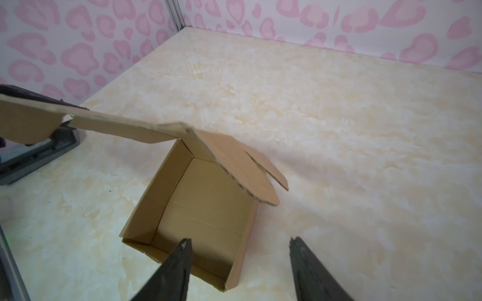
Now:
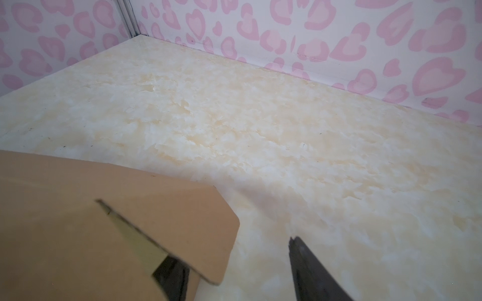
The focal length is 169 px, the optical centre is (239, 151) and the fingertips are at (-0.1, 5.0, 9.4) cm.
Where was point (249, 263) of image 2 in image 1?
[292, 216]
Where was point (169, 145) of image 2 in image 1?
[220, 124]
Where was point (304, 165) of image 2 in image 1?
[345, 138]
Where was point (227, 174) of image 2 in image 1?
[271, 147]
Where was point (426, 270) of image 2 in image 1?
[470, 235]
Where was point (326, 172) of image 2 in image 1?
[367, 145]
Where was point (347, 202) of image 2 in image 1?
[389, 172]
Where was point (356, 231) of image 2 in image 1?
[396, 197]
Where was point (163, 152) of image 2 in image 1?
[217, 130]
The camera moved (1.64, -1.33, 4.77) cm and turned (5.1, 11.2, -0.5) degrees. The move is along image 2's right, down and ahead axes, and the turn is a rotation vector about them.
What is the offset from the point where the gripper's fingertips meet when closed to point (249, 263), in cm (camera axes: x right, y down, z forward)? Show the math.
In image 1: (292, 216)
Lens distortion: small
With the camera's turn undone = (292, 216) rotated by (-5.1, -11.2, 0.5) degrees = (258, 231)
Disparity in y = 231 − 263 = -32 px
Pixels from centre = 231 − 151 = 80 px
Depth = (focal length × move down − pixels from centre × move ahead) / disparity = (169 × (-1.33) − 80 × 4.77) / (-32) = (-224.77 − 381.6) / (-32) = -606.37 / (-32) = 18.9 cm
Right of the camera ≈ 1.1 cm
Down from the camera ≈ 11.8 cm
From the fingertips = (right, down, depth) − fingertips = (1.1, 11.8, 18.9) − (-0.1, 5.0, 9.4) = (1.2, 6.8, 9.5) cm
Is that point where the fingertips would close? no
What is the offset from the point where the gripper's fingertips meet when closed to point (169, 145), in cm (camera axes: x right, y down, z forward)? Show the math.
In image 1: (220, 124)
Lens distortion: small
With the camera's turn undone = (220, 124) rotated by (-5.1, -11.2, 0.5) degrees = (186, 138)
Disparity in x = 186 − 169 = 17 px
Pixels from centre = 186 − 239 = -53 px
Depth = (focal length × move right − pixels from centre × move ahead) / disparity = (169 × 1.64 − (-53) × 4.77) / 17 = (277.16 − (-252.81)) / 17 = 529.97 / 17 = 31.2 cm
Right of the camera ≈ -13.0 cm
Down from the camera ≈ -0.9 cm
From the fingertips = (right, down, depth) − fingertips = (-13.0, -0.9, 31.2) − (-0.1, 5.0, 9.4) = (-12.9, -5.9, 21.8) cm
Is that point where the fingertips would close? no
